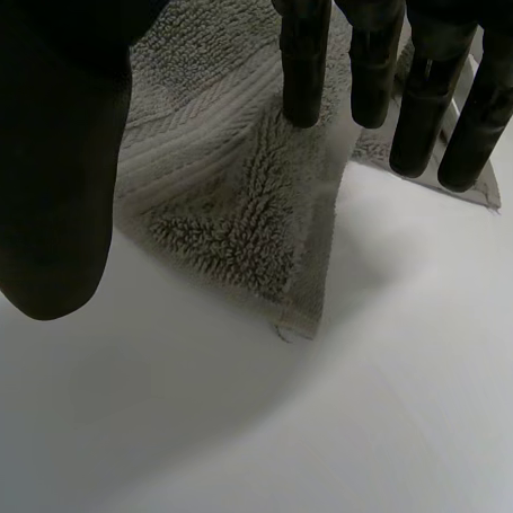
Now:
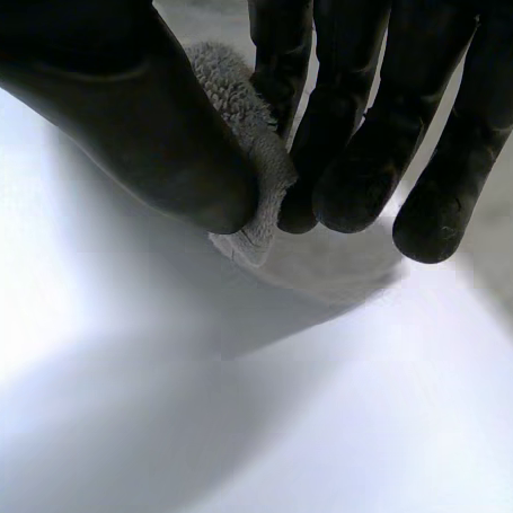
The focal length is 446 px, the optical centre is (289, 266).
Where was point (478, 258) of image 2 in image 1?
out of view
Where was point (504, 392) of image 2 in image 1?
out of view
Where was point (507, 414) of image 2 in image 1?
out of view
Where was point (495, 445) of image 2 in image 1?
out of view
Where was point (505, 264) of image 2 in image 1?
out of view
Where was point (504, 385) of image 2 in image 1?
out of view
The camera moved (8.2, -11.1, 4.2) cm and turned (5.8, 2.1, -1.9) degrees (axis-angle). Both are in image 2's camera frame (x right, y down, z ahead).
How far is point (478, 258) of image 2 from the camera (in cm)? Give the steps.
Same point in image 1: out of view, so can't triangulate
Depth ≈ 56.2 cm
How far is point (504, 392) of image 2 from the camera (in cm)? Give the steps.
Same point in image 1: out of view, so can't triangulate
Depth ≈ 42.3 cm
